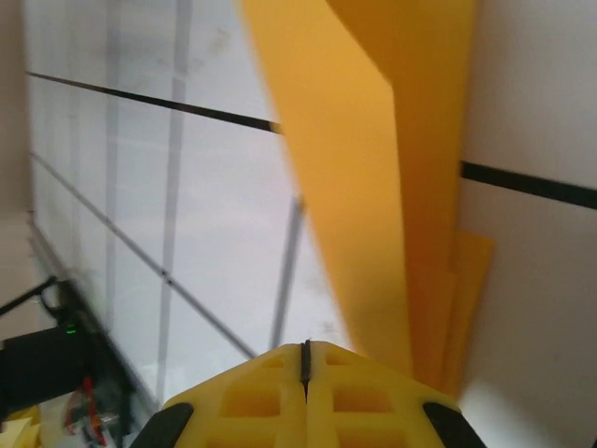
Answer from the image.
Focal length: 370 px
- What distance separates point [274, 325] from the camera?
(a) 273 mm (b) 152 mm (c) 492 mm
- b
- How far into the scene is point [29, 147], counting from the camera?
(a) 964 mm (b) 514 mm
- b
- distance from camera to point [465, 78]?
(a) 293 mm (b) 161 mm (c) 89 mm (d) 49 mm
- c
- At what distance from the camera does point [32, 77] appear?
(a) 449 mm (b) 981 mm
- a
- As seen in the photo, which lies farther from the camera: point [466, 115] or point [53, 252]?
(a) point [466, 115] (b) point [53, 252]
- b
